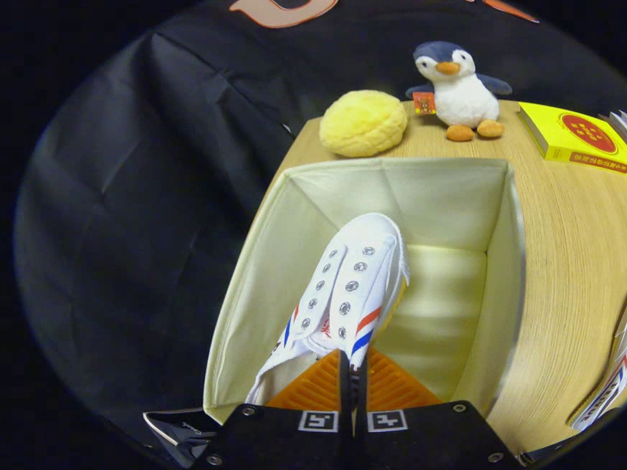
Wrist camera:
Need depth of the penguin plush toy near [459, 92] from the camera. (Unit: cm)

I'd say 25.4 cm.

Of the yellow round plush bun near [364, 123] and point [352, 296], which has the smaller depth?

That would be point [352, 296].

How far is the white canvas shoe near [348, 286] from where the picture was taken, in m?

The depth is 0.143 m.

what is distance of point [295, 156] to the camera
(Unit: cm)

It's 52.7 cm away.

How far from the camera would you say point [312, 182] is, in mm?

219 mm from the camera.

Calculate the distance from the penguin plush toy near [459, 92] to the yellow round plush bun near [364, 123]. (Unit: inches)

6.9 in or so.

